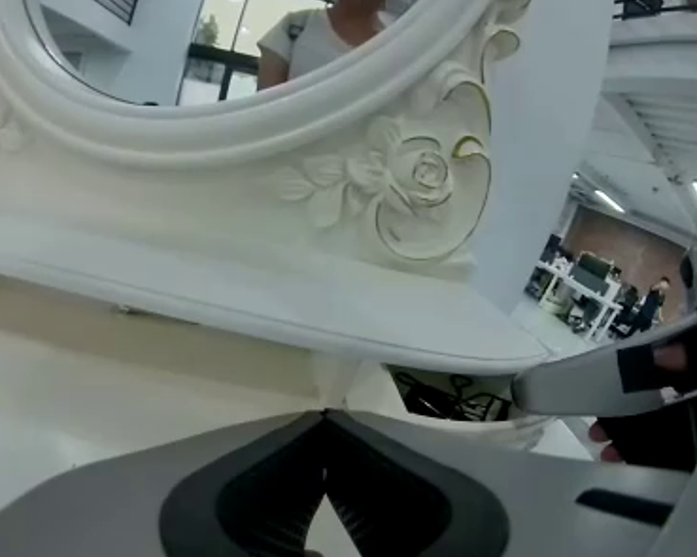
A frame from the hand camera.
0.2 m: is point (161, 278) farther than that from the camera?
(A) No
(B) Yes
(A)
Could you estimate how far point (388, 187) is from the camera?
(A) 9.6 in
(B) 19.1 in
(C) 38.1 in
(A)
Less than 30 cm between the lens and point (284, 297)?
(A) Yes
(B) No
(A)
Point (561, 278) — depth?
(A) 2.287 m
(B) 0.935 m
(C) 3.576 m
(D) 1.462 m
(C)
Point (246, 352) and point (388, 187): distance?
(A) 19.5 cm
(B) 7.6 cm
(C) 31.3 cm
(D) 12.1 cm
(A)
